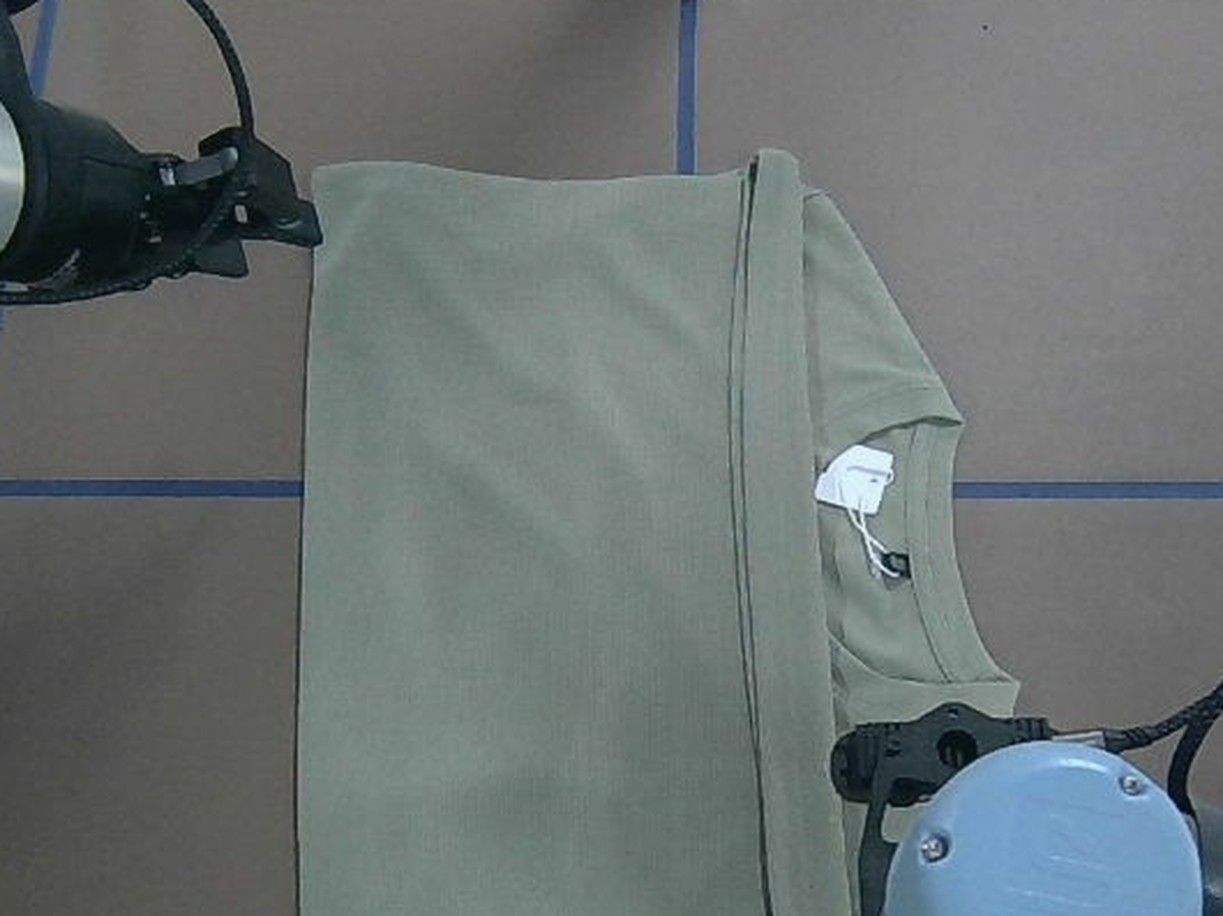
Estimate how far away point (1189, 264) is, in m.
0.954
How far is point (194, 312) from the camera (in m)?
0.936
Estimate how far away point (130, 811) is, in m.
0.828
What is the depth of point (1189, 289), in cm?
94.5
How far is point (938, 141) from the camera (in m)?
0.983
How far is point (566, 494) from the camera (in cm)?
88.9
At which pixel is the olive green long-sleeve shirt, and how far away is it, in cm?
(561, 416), 90.2 cm
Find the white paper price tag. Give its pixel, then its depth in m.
(857, 481), 0.900 m
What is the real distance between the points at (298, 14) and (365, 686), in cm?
46.7
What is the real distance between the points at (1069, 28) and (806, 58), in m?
0.170
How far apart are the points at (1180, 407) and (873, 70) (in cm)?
29.1
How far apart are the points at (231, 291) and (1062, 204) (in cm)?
49.6
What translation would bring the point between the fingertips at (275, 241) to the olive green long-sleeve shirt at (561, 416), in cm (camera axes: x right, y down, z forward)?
13.2, 7.0, 10.1
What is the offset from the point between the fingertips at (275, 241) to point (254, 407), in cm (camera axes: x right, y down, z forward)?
-4.4, 6.3, 11.6
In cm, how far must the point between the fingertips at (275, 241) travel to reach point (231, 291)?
15.4
